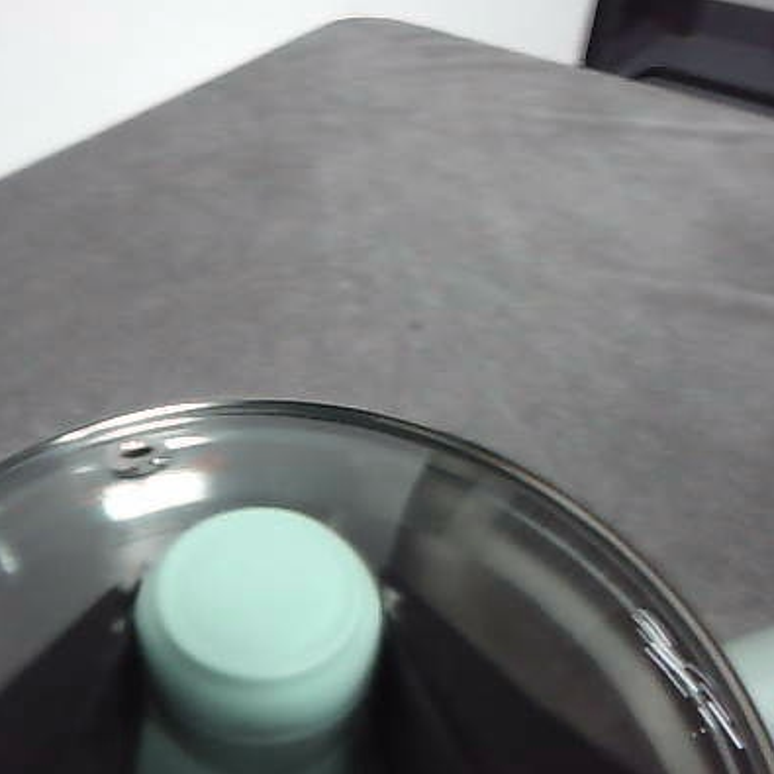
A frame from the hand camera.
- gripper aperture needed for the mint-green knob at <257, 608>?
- I'd say 2.8cm.
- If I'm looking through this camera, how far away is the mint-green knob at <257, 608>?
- Maybe 10.2cm.
